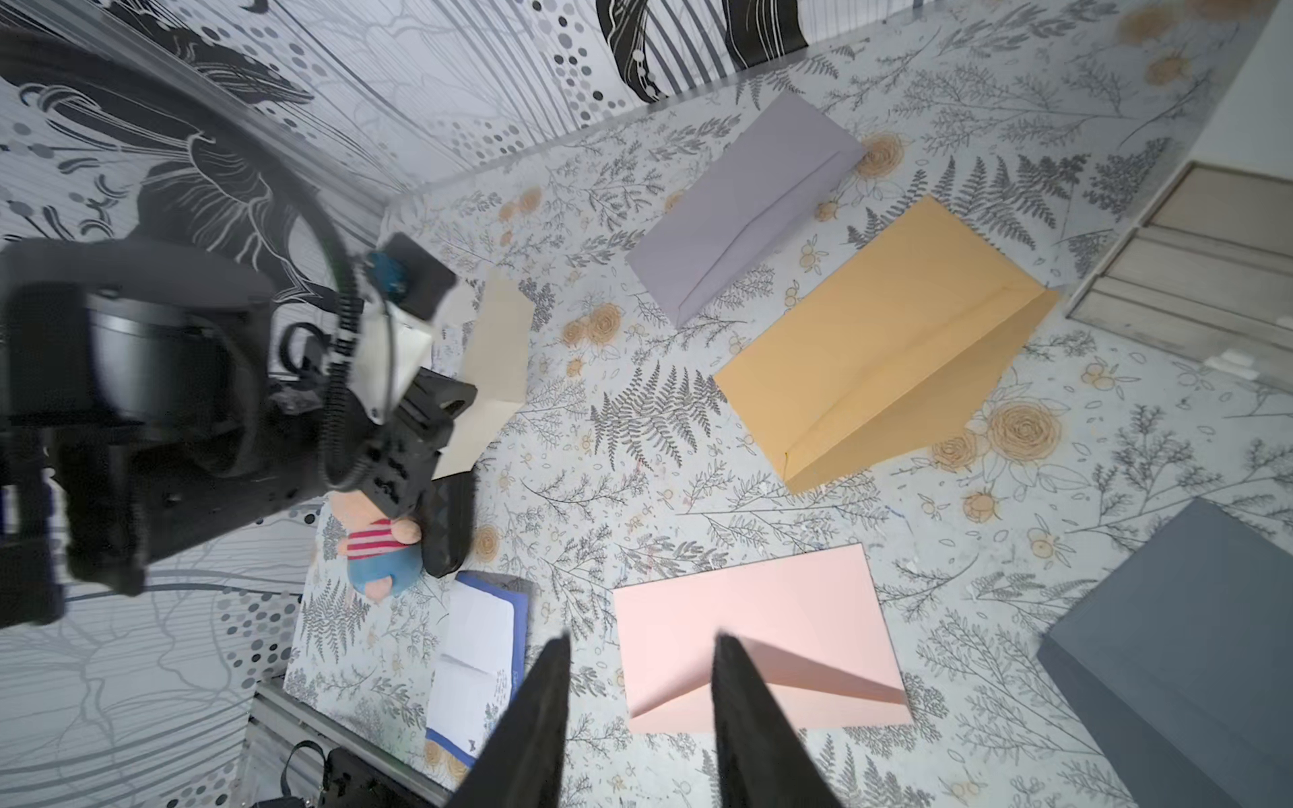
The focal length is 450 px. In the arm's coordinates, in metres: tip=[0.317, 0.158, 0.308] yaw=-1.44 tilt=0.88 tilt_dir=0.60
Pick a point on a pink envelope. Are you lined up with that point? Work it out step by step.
Pink envelope: at (801, 607)
Spot straight below the gripper: (827, 583)
Error right in the image: about -0.020 m
Error up in the image: about -0.016 m
Image right, in the arm's axes = (cos(yaw), sin(yaw)) = (cos(-1.44), sin(-1.44)) = (0.130, -0.991)
Image up, in the arm's axes = (-sin(yaw), cos(yaw)) = (0.991, 0.130)
Move = error right * image right + error up * image up = -0.020 * (0.130, -0.991) + (-0.016) * (0.991, 0.130) = (-0.018, 0.018) m
New position = tip + move = (0.317, 0.158) + (-0.018, 0.018) = (0.299, 0.176) m
Distance to move = sqrt((-0.018)^2 + 0.018^2) = 0.025 m
Lined up (within 0.02 m)? 0.025 >= 0.02, so no
